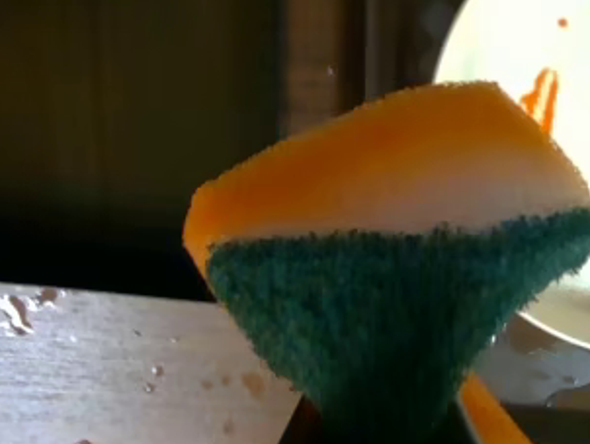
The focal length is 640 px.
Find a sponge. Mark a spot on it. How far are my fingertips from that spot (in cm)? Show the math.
Where the fingertips would meet: pixel (379, 375), depth: about 9.5 cm
Sponge: pixel (391, 229), depth: about 6.7 cm
Ahead = object depth - fingertip depth = 6.7 - 9.5 = -2.8 cm
Right of the fingertips: about 0.2 cm
Down from the fingertips: about -2.5 cm
Distance = sqrt(ahead^2 + right^2 + down^2) = sqrt((-2.8)^2 + 0.2^2 + (-2.5)^2) = 3.8 cm
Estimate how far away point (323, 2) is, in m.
0.25
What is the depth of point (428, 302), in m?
0.07
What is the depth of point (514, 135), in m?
0.08
